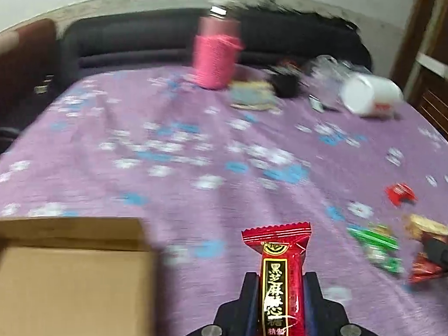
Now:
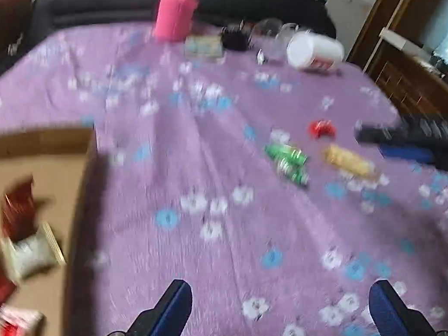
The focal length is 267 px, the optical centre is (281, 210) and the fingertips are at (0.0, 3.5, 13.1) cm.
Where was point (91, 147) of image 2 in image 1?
[142, 243]
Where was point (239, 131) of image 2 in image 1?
[320, 210]
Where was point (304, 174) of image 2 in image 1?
[398, 262]
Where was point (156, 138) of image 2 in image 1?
[223, 222]
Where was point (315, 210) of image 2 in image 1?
[412, 303]
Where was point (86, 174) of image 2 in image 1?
[144, 283]
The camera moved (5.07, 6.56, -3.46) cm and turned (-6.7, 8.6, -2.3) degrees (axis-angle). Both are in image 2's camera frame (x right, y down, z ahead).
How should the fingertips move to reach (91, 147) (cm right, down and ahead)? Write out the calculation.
Same point in image 1: (142, 243)
Lens distortion: too large to triangulate
Depth ≈ 19.9 cm
Right of the camera ≈ -17.8 cm
Down from the camera ≈ -5.9 cm
From the fingertips = (right, down, depth) − fingertips = (-17.8, -5.9, 19.9) − (0.0, 3.5, 13.1) = (-17.8, -9.4, 6.8) cm
Would closing now pinch that exact spot? no
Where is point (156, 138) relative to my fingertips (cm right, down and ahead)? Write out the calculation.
Same point in image 1: (223, 222)
Lens distortion: too large to triangulate
Depth ≈ 27.6 cm
Right of the camera ≈ -14.3 cm
Down from the camera ≈ -8.4 cm
From the fingertips = (right, down, depth) − fingertips = (-14.3, -8.4, 27.6) − (0.0, 3.5, 13.1) = (-14.3, -11.9, 14.5) cm
Would closing now pinch that exact spot? no
